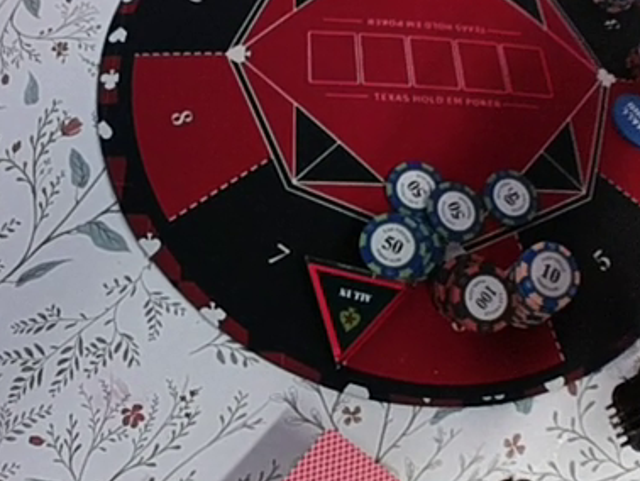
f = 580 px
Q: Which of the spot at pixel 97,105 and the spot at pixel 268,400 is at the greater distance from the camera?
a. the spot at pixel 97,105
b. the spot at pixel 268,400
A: a. the spot at pixel 97,105
